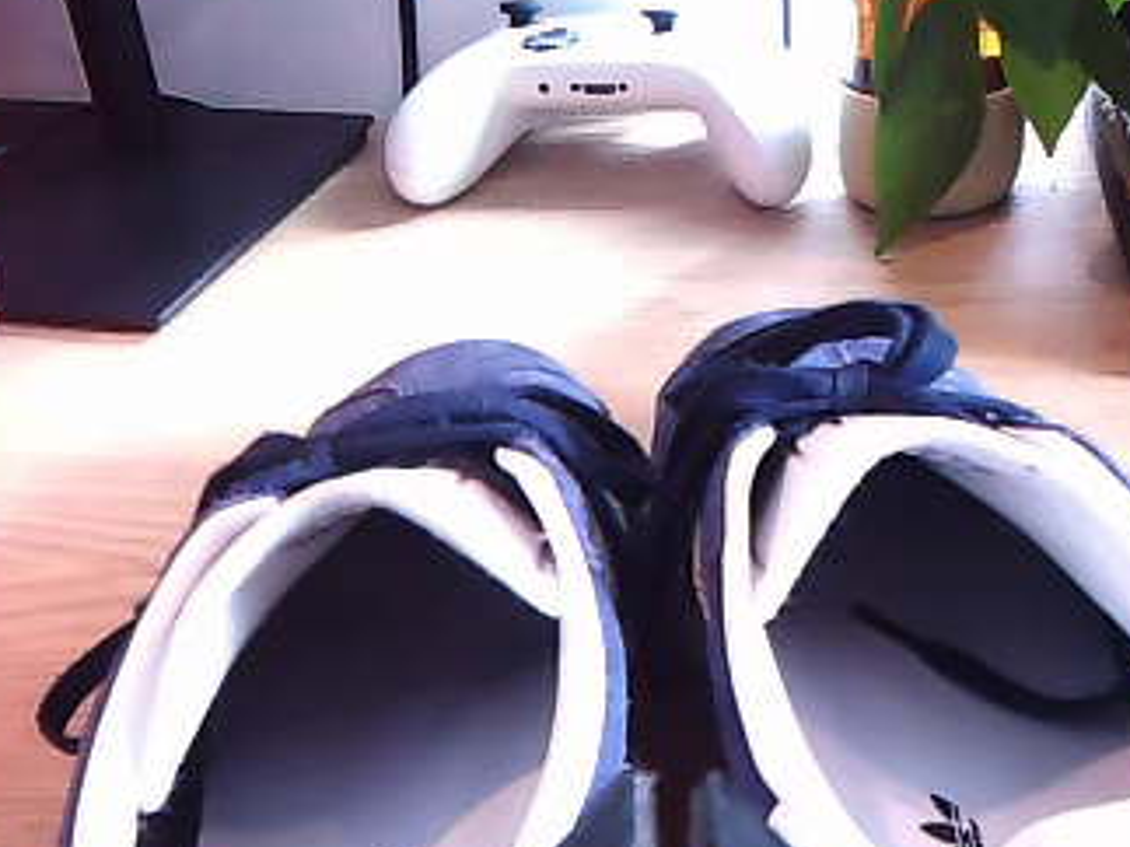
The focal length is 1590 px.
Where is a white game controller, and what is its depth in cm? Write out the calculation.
Pixel: (610, 61)
Opposite edges: (404, 103), (795, 103)
Apparent size = 795 − 404 = 391 px
Real size ≈ 14.4 cm
Depth = focal length × real size / apparent size = 1590 × 14.4 / 391 = 58.6 cm
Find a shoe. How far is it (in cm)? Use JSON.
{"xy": [991, 705], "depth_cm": 26.0}
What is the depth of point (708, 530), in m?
0.259
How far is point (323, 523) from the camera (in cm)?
26.2
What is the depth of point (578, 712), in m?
0.225
